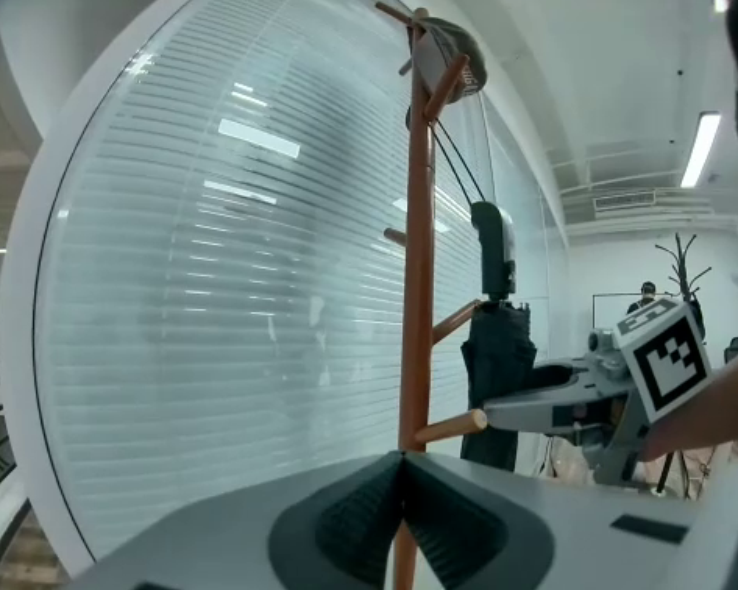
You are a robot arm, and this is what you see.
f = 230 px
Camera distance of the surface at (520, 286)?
97.4cm, roughly.
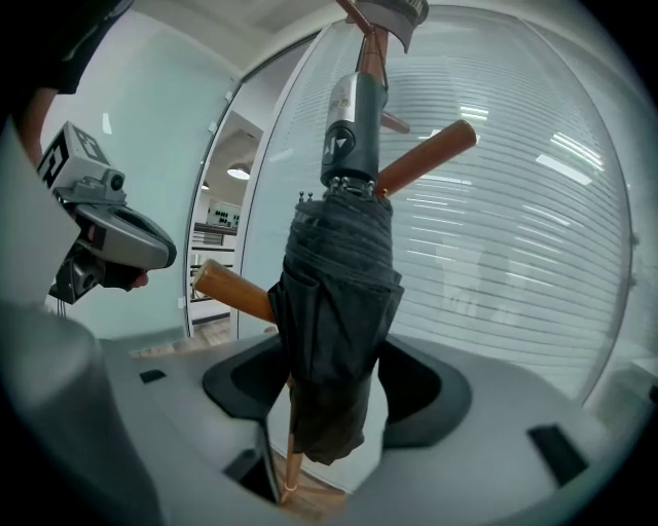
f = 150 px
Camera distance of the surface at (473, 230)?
19.4cm, roughly.
